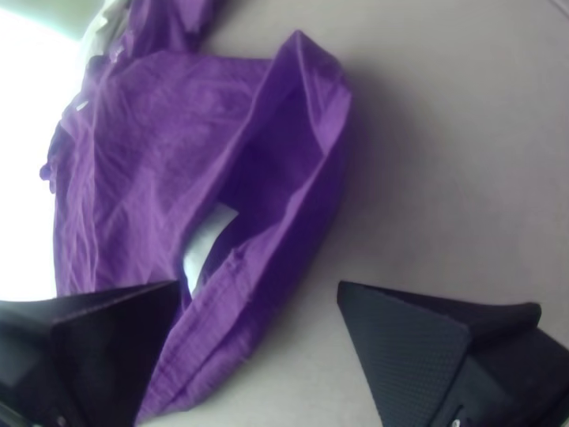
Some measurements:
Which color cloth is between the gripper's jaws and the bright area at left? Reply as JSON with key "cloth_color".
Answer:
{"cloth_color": "purple"}
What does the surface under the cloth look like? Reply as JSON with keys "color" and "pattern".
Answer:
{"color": "beige-grey", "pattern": "plain"}
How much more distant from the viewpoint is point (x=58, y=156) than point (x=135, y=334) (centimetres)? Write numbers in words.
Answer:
twenty-nine centimetres
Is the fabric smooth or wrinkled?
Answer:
wrinkled
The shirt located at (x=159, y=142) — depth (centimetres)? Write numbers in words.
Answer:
twenty centimetres
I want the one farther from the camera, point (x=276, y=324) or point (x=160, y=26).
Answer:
point (x=160, y=26)
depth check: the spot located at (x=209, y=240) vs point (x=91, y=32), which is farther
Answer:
point (x=91, y=32)
